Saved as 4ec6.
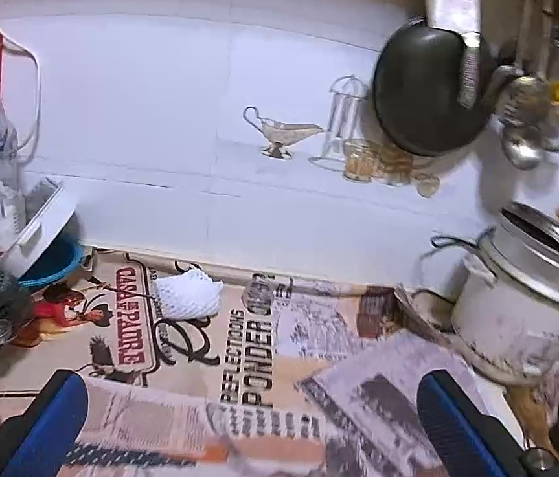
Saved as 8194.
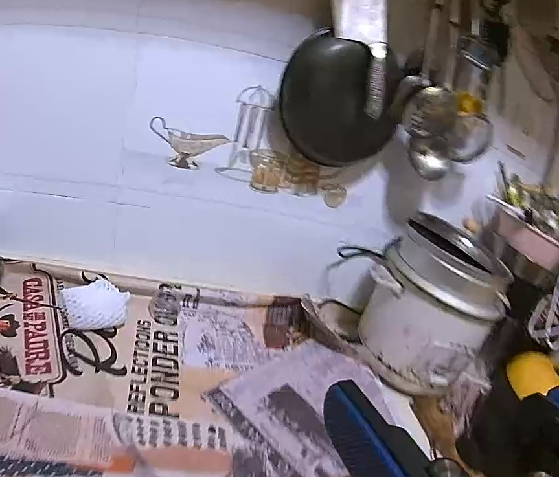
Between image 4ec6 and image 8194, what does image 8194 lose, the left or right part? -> left
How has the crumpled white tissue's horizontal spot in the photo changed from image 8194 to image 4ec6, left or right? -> right
